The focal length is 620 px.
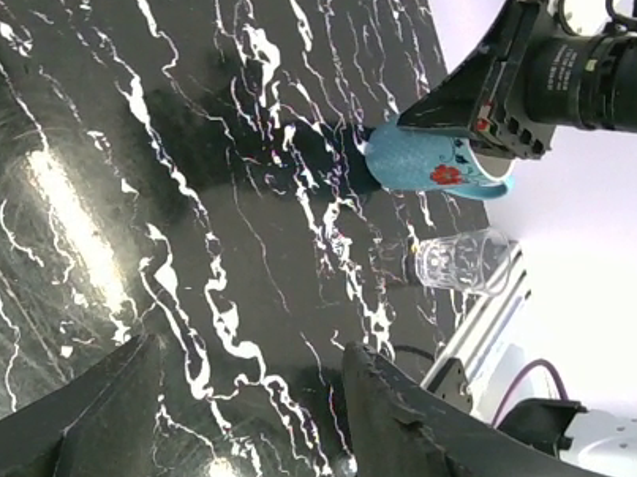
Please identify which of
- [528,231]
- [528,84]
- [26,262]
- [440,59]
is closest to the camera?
[26,262]

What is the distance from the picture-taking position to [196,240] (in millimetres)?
402

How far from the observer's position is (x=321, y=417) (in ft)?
1.626

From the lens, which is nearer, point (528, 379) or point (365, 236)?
point (365, 236)

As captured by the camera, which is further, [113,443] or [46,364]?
[46,364]

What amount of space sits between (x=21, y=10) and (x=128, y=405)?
0.286 meters

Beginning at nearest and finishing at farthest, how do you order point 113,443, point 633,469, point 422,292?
point 113,443 → point 633,469 → point 422,292

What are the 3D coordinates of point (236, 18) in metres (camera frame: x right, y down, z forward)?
(-0.059, -0.155, 0.438)

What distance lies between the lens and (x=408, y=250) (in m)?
0.603

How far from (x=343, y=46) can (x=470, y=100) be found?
13.7 cm

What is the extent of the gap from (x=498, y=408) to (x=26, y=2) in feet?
2.141

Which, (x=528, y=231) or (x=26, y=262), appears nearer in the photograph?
(x=26, y=262)

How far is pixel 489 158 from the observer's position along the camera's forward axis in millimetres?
480

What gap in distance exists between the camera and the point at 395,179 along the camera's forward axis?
0.532 metres

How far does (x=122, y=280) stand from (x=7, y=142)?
101 mm

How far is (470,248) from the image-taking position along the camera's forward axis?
2.081ft

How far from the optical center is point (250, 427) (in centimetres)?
43.3

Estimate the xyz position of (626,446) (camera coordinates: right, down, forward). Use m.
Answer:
(0.227, 0.154, 0.468)

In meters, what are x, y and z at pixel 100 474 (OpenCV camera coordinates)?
(-0.033, 0.036, 0.088)

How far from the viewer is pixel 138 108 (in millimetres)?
371

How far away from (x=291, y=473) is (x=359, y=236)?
8.11 inches

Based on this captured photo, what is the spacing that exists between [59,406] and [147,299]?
0.289 m

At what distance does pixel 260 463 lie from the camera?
439mm
